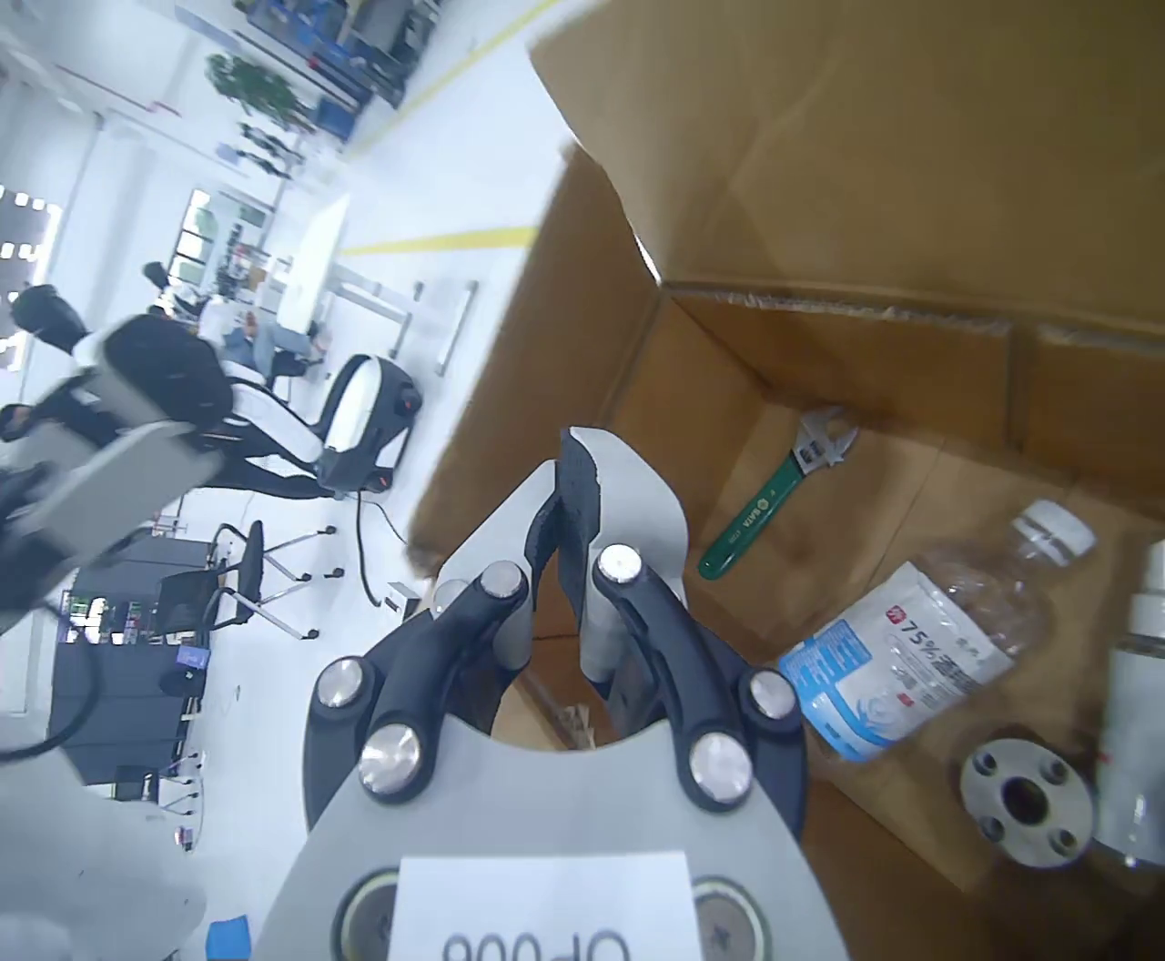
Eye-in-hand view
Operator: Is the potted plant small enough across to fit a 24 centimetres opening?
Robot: No.
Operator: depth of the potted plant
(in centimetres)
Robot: 411 centimetres.
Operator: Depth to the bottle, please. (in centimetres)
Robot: 19 centimetres.
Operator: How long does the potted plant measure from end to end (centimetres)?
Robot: 104 centimetres.
